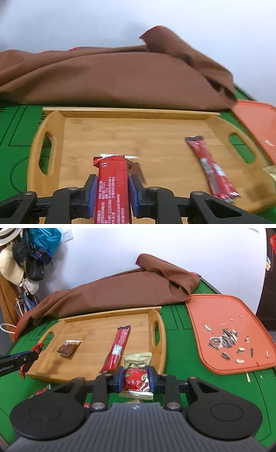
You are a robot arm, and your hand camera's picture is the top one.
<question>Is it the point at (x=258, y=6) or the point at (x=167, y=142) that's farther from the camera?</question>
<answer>The point at (x=258, y=6)</answer>
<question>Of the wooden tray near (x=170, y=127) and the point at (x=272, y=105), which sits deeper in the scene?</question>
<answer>The point at (x=272, y=105)</answer>
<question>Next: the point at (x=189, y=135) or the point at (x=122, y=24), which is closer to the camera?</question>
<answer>The point at (x=189, y=135)</answer>
